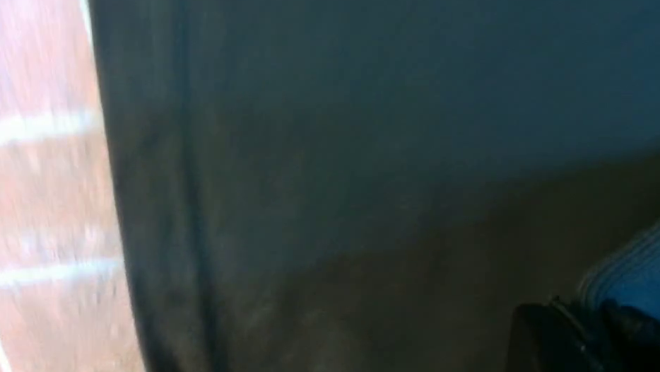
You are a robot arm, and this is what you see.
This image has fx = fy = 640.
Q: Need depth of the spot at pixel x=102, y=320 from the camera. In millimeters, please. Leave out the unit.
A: 189
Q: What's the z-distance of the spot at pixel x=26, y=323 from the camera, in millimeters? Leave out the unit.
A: 188
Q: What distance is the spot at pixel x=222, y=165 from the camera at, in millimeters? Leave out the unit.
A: 170
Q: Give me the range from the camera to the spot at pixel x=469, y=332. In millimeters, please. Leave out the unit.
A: 194
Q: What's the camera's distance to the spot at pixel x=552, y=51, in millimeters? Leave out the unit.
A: 161
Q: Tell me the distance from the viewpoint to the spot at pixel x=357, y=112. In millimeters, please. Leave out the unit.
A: 166
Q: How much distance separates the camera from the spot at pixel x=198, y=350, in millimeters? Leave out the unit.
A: 193
